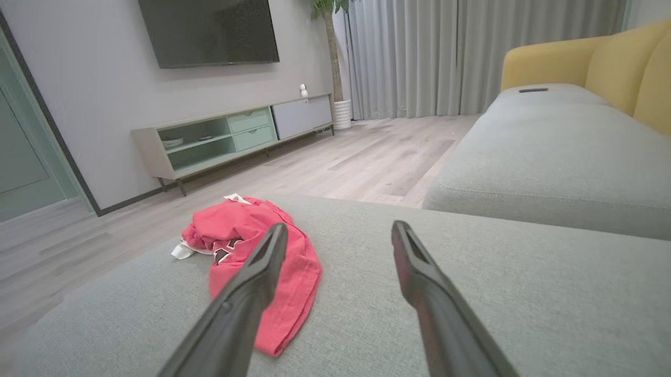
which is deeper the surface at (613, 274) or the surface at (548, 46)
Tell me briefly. the surface at (548, 46)
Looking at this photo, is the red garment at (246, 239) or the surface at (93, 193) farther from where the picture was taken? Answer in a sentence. The surface at (93, 193) is the farther one.
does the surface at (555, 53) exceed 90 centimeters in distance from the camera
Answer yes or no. yes
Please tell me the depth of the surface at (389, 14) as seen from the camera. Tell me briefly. 329 centimeters or so.
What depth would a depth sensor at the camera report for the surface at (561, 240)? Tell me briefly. Somewhere near 29 centimeters.
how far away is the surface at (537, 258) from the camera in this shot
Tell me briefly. Somewhere near 27 centimeters.
